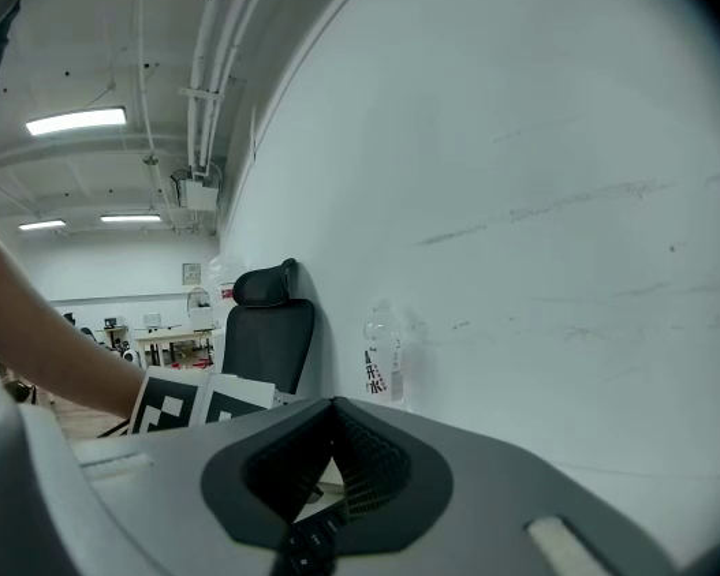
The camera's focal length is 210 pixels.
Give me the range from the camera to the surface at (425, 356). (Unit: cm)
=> 32.5 centimetres
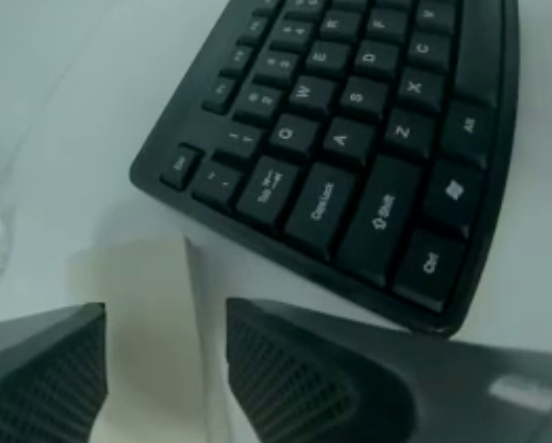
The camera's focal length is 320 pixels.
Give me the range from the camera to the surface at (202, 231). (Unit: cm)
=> 14.1 centimetres
